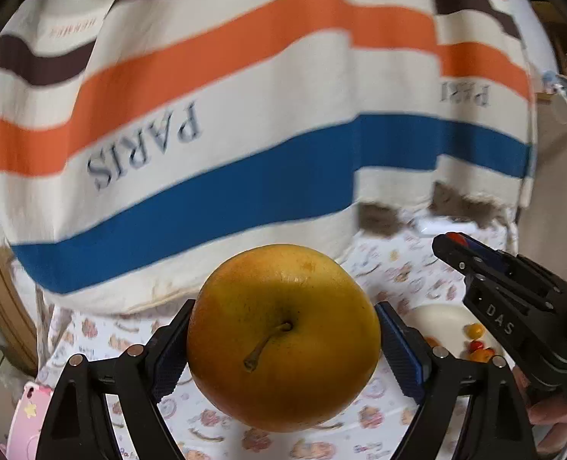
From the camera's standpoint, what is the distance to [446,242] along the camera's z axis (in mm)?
147

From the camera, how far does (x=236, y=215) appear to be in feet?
0.668

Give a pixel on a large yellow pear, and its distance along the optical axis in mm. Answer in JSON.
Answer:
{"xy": [283, 336], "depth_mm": 76}

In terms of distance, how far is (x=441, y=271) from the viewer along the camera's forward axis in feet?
1.153

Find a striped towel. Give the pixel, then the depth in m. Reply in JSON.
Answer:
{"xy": [249, 136], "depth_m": 0.181}

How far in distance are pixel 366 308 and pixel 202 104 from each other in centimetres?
19.6

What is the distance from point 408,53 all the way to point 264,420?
314 millimetres

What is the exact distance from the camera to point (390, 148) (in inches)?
8.84

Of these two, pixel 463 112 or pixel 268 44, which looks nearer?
pixel 268 44

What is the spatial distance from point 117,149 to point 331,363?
237 mm

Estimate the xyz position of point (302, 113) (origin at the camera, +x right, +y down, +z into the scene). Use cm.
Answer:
(1.3, -8.3, 15.2)

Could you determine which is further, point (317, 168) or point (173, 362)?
point (317, 168)

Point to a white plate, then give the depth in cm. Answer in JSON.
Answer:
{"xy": [440, 323], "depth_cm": 31.1}

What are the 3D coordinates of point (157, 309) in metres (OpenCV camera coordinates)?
(-0.179, 0.111, 0.286)

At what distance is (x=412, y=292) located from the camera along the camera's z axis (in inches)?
13.90

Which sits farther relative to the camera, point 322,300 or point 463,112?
point 463,112

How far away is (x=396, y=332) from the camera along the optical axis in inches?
3.28

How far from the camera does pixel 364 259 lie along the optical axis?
31.0cm

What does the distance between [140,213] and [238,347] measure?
182mm

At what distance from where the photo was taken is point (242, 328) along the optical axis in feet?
0.248

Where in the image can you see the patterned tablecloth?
(325, 449)
